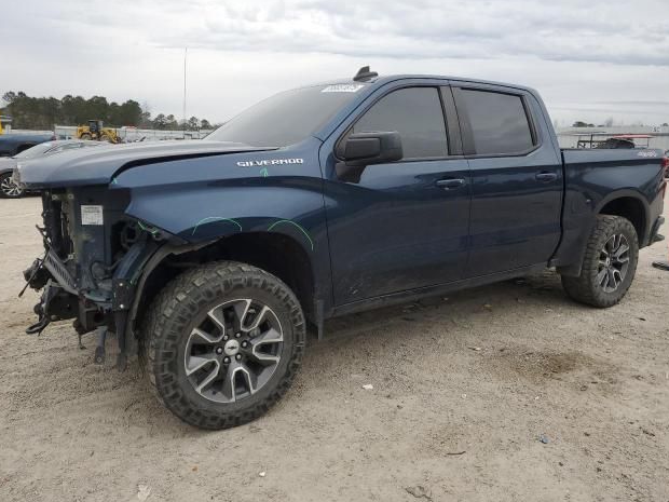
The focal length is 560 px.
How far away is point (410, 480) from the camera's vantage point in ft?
8.37

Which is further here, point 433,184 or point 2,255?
point 2,255

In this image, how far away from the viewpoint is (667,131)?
4209 centimetres

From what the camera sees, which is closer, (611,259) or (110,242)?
(110,242)

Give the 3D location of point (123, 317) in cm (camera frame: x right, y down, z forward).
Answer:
(-105, 33, 278)

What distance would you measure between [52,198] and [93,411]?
1.25 meters

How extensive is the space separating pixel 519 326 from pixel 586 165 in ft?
4.72

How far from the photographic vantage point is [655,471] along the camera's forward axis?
8.61 feet

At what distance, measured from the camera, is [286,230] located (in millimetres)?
3035

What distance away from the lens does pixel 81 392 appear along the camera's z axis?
3.37 meters

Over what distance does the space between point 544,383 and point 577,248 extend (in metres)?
1.64

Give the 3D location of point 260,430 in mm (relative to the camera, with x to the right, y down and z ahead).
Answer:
(-393, 953, 2983)

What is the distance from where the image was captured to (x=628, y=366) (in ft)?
12.5

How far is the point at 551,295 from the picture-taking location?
18.0 feet

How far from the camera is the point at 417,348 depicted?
4089mm

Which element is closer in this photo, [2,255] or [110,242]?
[110,242]

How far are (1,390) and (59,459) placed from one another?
97cm

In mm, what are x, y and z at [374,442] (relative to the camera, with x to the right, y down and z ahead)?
(207, 975, 2860)

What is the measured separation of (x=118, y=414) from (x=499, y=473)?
2052 millimetres

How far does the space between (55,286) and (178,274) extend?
0.68m

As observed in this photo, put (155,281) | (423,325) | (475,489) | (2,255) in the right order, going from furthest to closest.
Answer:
1. (2,255)
2. (423,325)
3. (155,281)
4. (475,489)

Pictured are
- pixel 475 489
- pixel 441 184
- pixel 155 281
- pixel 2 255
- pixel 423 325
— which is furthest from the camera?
pixel 2 255

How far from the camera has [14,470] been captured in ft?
8.62
